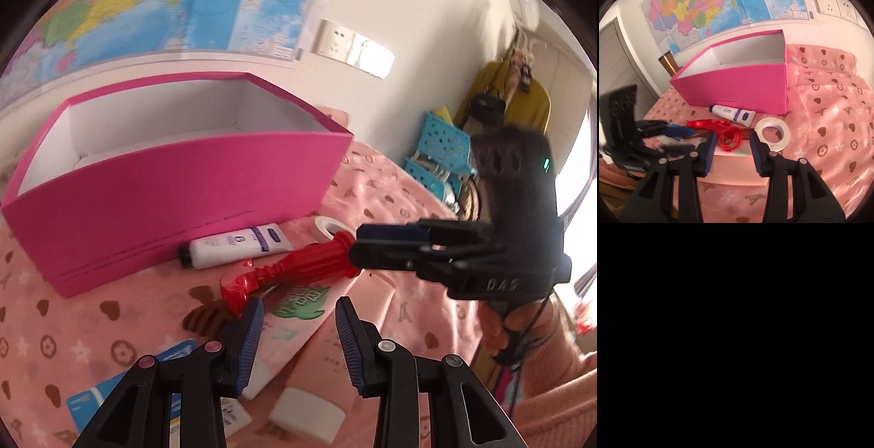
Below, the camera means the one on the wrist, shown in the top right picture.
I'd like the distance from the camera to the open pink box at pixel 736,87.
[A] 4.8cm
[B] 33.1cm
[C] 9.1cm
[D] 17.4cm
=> [D] 17.4cm
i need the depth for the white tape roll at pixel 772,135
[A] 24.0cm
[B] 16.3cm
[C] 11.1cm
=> [B] 16.3cm
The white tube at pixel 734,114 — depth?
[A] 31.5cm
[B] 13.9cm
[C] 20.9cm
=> [C] 20.9cm
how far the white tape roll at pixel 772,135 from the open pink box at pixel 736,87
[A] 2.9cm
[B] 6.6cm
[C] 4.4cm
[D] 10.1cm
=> [D] 10.1cm
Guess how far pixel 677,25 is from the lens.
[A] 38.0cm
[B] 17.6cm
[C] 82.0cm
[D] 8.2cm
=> [A] 38.0cm
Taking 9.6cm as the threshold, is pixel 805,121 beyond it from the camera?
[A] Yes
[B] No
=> [A] Yes
